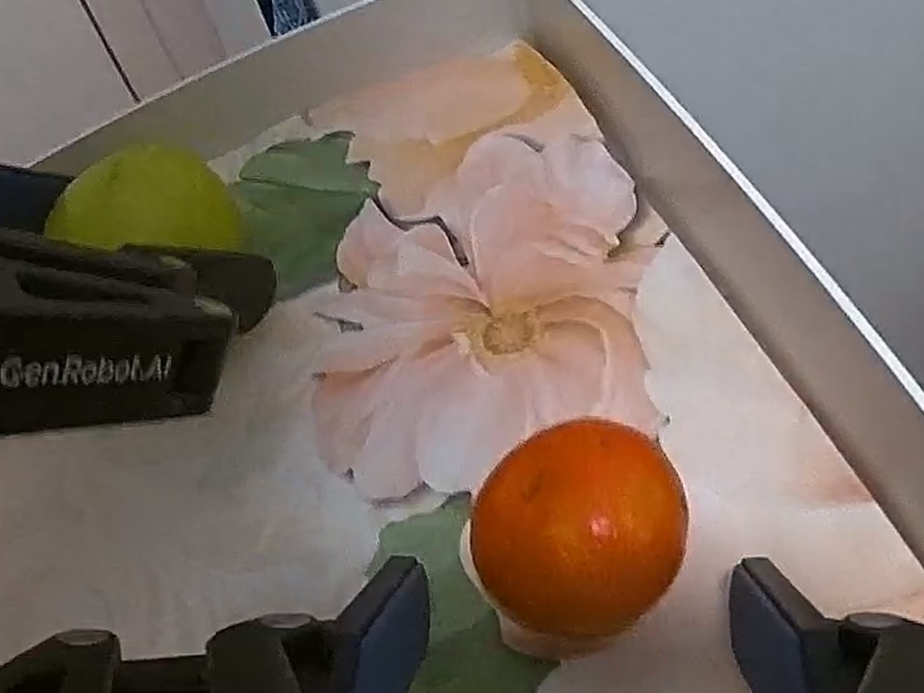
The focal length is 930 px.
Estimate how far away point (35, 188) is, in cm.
19.6
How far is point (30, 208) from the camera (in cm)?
19.7
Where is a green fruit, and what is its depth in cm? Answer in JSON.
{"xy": [149, 191], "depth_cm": 19.5}
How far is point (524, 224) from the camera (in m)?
0.228
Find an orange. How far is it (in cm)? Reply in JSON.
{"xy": [576, 523], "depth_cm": 15.0}
